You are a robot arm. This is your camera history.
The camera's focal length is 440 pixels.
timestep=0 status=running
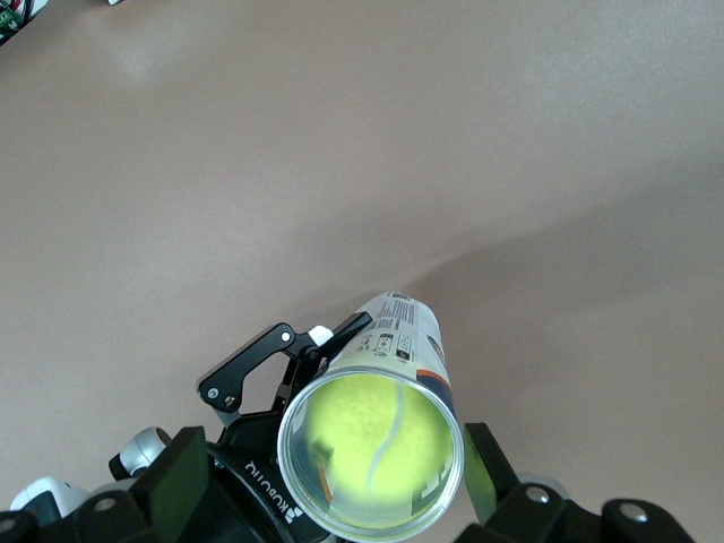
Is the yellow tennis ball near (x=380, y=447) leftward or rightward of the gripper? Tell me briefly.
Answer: Right, as far as I can tell.
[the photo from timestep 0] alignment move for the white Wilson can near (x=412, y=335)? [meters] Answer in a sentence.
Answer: That's 0.034 m to the right and 0.025 m up.
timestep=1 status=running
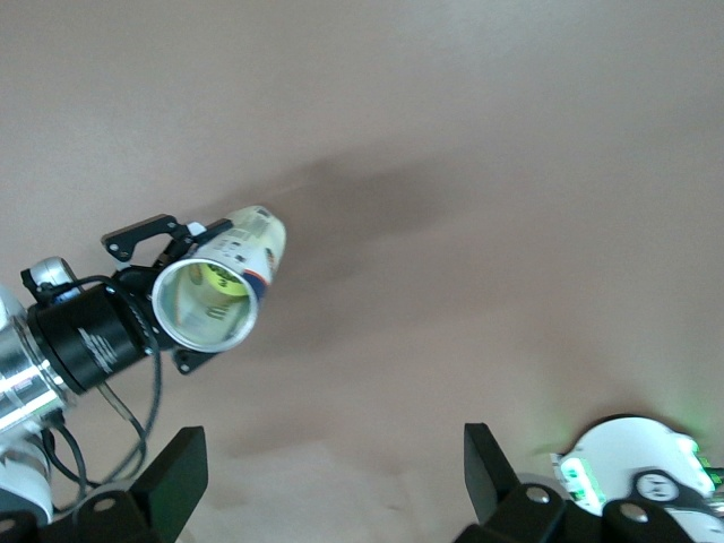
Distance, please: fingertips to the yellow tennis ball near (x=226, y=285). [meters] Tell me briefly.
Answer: 0.260 m.
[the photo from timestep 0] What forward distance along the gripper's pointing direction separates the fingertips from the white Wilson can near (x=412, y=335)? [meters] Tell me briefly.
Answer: 0.048 m or so.
